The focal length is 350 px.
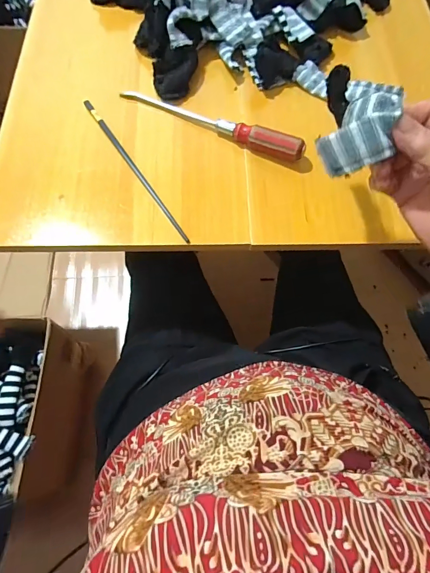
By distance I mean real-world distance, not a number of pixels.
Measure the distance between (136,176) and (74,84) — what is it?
0.173m

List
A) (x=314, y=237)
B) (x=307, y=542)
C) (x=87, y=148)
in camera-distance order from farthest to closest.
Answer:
(x=87, y=148) > (x=314, y=237) > (x=307, y=542)

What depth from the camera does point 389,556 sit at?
181 mm

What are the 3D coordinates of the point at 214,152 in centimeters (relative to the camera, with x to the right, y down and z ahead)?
(0.0, -16.3, 43.1)

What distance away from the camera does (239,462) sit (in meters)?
0.249

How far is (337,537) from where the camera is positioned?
7.52 inches

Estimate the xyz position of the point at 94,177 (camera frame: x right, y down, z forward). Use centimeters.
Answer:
(-14.1, -12.8, 41.7)

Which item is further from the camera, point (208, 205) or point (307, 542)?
point (208, 205)

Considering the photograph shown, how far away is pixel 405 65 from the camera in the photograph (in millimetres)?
500

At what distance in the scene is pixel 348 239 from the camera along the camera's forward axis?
38.8 centimetres

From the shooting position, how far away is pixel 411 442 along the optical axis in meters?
0.285

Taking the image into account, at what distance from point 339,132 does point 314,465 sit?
0.244 metres

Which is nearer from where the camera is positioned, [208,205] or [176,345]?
[208,205]

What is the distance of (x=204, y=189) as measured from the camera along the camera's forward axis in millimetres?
409

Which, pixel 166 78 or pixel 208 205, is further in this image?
pixel 166 78

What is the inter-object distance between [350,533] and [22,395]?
1.782 ft

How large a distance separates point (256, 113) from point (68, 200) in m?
0.259

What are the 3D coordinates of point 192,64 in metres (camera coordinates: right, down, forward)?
(-0.029, -0.286, 0.457)

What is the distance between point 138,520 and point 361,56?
605 millimetres

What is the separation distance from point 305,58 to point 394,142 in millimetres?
287

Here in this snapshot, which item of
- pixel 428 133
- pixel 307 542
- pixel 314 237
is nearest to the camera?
pixel 307 542

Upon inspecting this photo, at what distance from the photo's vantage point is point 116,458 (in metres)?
0.345

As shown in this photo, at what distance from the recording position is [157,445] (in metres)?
0.303
